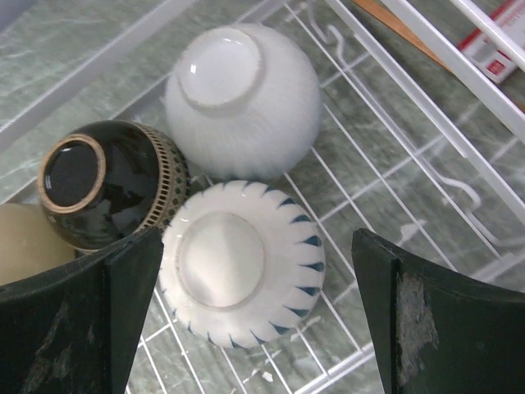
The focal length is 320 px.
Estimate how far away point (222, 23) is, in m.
0.34
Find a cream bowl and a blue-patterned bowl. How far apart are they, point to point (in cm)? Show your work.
Cream bowl: pixel (242, 98), depth ≈ 18.8 cm
Blue-patterned bowl: pixel (242, 263), depth ≈ 18.3 cm
Difference across the image ≈ 9.4 cm
Depth difference = 18.8 - 18.3 = 0.5 cm
Total distance = sqrt(difference across the image^2 + depth difference^2) = sqrt(9.4^2 + 0.5^2) = 9.4 cm
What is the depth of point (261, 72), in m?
0.19
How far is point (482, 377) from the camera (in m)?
0.07
